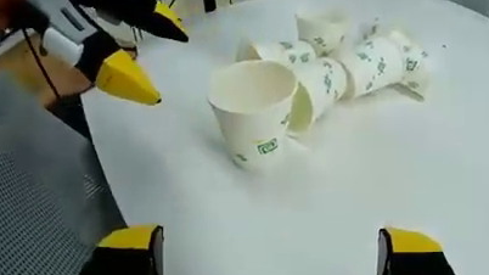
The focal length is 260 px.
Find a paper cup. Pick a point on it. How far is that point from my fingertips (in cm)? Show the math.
Where the fingertips would meet: pixel (290, 212), depth ≈ 12.8 cm
Paper cup: pixel (374, 65), depth ≈ 28.9 cm
Forward = object depth - fingertip depth = 28.9 - 12.8 = 16.1 cm
Right of the fingertips ≈ 11.6 cm
Down from the fingertips ≈ -10.7 cm
Total distance = √(forward² + right² + down²) = √(16.1² + 11.6² + (-10.7)²) = 22.5 cm
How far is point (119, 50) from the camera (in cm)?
15.5
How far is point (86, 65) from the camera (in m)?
0.137
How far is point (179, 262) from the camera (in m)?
0.170
